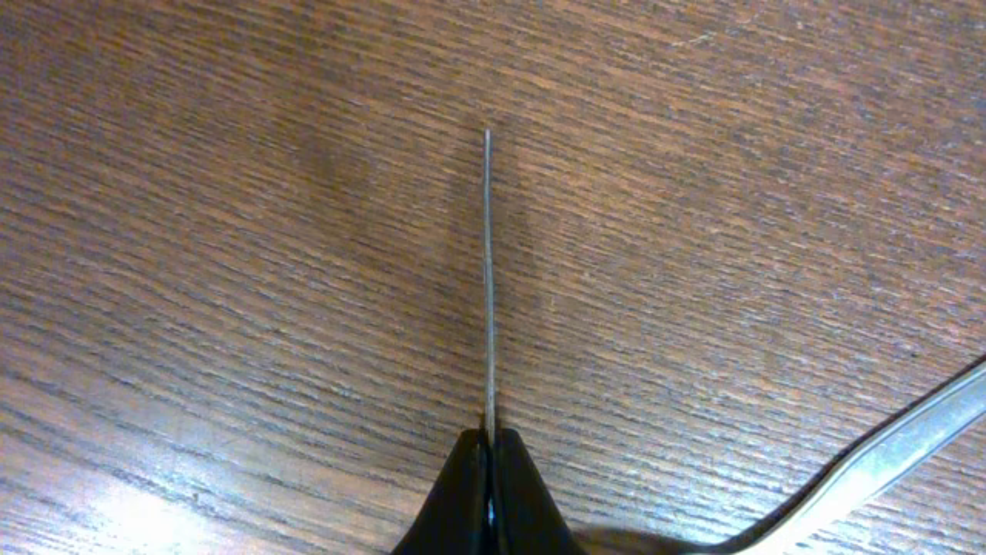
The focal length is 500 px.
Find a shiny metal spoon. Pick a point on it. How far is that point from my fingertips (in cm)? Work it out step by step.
Where the fingertips would meet: pixel (489, 455), depth ≈ 9.5 cm
Shiny metal spoon: pixel (888, 455), depth ≈ 10.0 cm
Forward = object depth - fingertip depth = 10.0 - 9.5 = 0.5 cm
Right of the fingertips ≈ 8.0 cm
Down from the fingertips ≈ 0.2 cm
Total distance = sqrt(forward^2 + right^2 + down^2) = sqrt(0.5^2 + 8.0^2 + 0.2^2) = 8.0 cm
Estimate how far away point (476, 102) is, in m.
0.096
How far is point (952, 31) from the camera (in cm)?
9.5
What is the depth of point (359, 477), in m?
0.100
